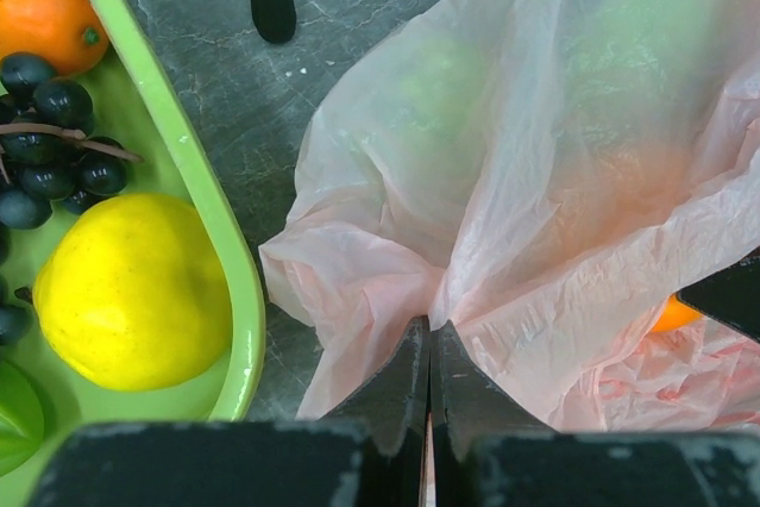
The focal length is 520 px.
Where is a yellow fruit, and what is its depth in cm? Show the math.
Position in the image: (130, 292)
Opposite edges: (99, 203), (161, 388)
Apparent size = √((161 − 99)² + (388 − 203)²) = 195 px
Real size ≈ 7.0 cm
Depth = focal length × real size / apparent size = 520 × 7.0 / 195 = 18.7 cm
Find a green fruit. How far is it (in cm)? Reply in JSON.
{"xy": [438, 87], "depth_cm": 16.9}
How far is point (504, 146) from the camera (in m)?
0.152
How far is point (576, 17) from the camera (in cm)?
17.0
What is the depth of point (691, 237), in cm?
14.3
